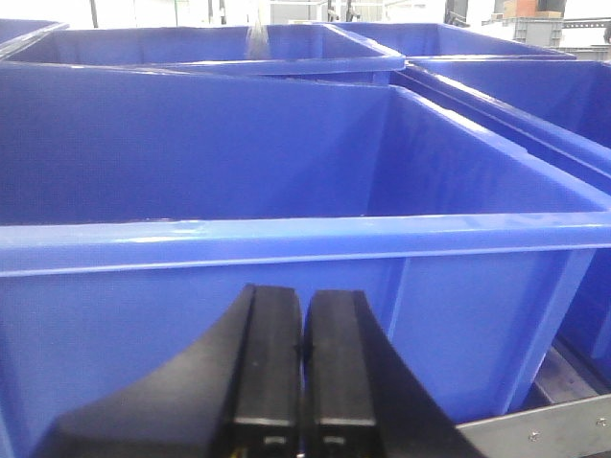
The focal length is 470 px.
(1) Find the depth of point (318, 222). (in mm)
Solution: 230 mm
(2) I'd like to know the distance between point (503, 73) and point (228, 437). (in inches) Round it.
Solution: 30 in
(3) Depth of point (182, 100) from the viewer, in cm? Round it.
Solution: 49 cm
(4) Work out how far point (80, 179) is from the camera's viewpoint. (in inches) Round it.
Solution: 20 in
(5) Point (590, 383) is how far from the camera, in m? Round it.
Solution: 0.39 m
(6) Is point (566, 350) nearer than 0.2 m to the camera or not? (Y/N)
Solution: N
